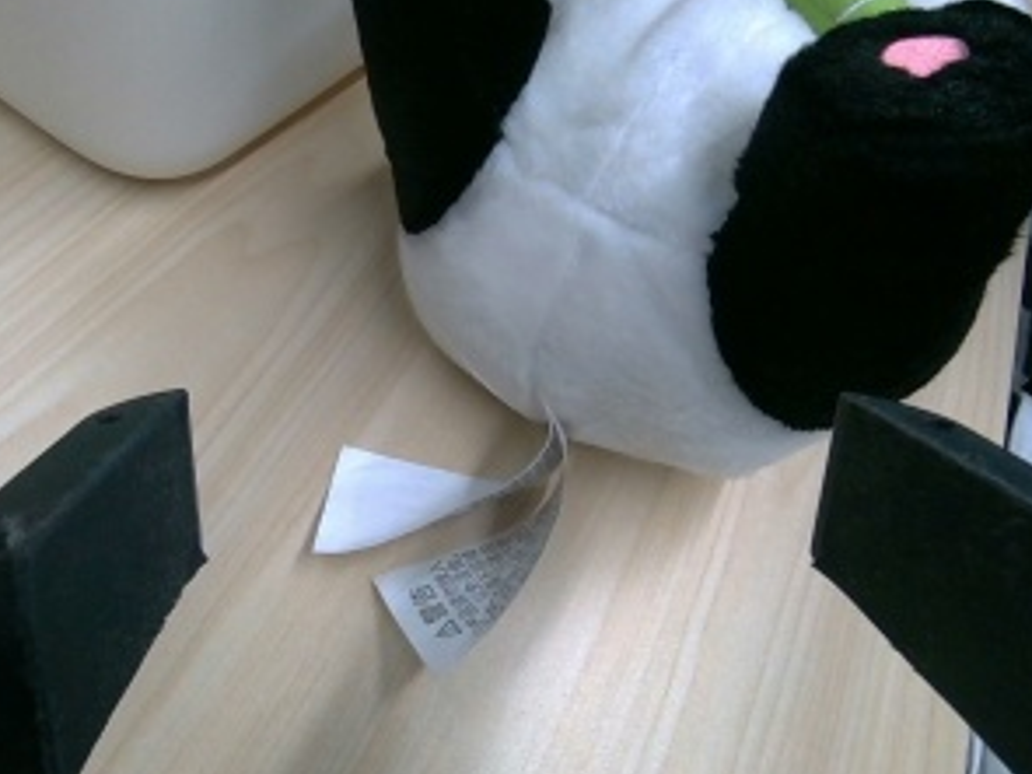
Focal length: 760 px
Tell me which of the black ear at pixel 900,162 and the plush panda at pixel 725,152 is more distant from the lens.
the plush panda
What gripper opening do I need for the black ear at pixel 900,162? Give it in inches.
approx. 1.8 in
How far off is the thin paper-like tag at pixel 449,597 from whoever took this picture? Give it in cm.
approx. 19.3 cm
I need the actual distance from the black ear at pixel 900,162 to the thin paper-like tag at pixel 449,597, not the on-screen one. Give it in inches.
approx. 5.4 in
